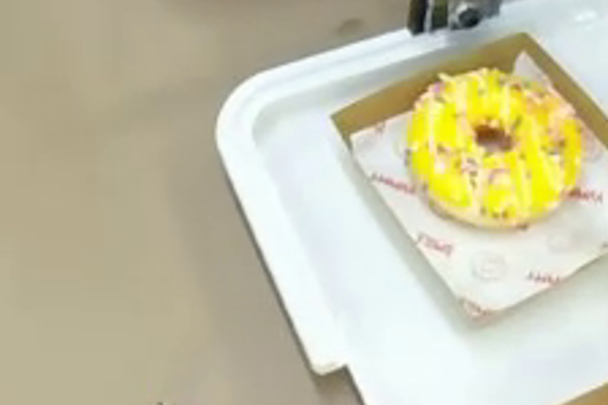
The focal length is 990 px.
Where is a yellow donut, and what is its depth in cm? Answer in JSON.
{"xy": [492, 137], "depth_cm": 51.4}
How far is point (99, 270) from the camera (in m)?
0.491
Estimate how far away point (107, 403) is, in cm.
44.9
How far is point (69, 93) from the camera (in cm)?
55.7
